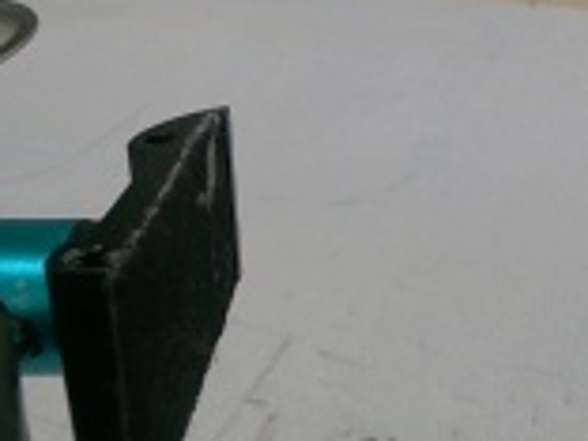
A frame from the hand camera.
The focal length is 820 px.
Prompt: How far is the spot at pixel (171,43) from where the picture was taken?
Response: 420 millimeters

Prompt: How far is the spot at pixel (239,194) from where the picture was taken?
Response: 296 millimeters

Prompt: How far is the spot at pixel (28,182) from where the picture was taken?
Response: 322 millimeters

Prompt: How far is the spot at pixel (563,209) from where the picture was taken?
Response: 261 millimeters

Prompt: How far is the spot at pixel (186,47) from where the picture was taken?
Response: 414 millimeters

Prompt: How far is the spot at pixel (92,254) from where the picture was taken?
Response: 77 millimeters

